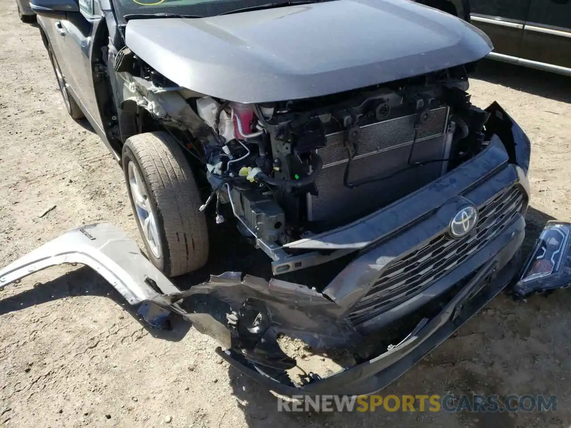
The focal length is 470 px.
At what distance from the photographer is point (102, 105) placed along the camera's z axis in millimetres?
3510

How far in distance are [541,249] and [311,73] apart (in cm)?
189

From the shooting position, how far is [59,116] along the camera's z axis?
5570mm

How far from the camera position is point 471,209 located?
2.11 m

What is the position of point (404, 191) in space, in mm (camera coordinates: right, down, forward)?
(649, -125, 2543)

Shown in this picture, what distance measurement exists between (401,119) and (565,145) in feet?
9.62

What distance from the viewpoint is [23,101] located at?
600 centimetres

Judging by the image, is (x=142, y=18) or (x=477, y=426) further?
(x=142, y=18)

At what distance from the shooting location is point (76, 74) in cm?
396

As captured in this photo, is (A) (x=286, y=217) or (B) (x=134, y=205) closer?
(A) (x=286, y=217)

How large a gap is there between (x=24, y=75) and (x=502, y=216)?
6.97 m

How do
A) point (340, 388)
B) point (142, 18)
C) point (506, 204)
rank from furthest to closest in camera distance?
point (142, 18) → point (506, 204) → point (340, 388)

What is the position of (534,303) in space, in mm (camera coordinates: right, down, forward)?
(1513, 543, 2828)

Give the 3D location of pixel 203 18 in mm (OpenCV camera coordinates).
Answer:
(-504, -1198, 2852)

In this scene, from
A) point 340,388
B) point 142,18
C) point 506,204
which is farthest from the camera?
point 142,18

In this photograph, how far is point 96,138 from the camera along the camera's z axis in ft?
16.4

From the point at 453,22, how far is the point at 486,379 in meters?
2.01

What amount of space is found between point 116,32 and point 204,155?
3.20 ft

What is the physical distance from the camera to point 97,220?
3719 mm

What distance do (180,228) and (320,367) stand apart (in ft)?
3.59

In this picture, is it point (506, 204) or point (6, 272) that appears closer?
point (506, 204)

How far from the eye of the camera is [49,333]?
9.16ft

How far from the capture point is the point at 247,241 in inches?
129
